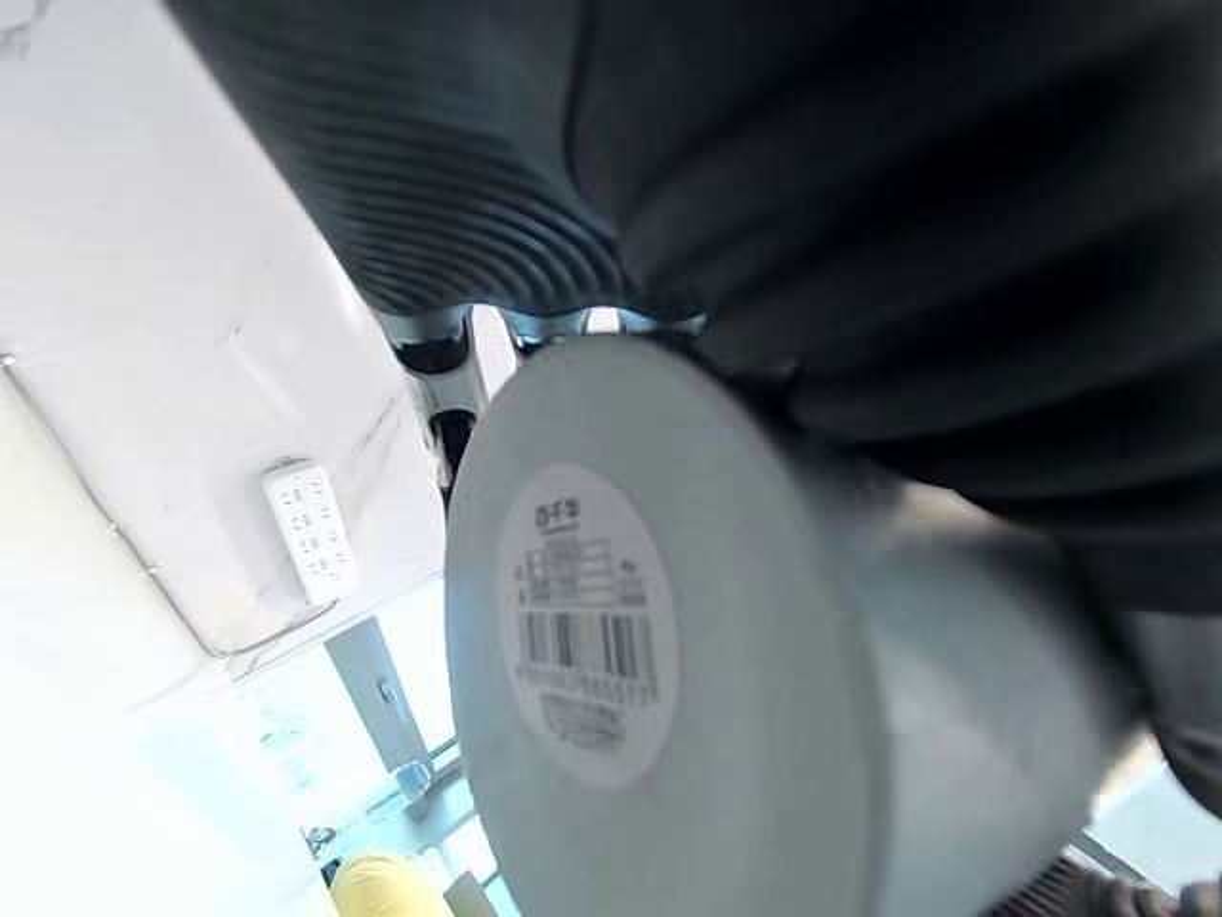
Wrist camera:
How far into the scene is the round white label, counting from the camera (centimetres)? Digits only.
7.6
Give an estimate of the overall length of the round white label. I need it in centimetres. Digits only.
4.2
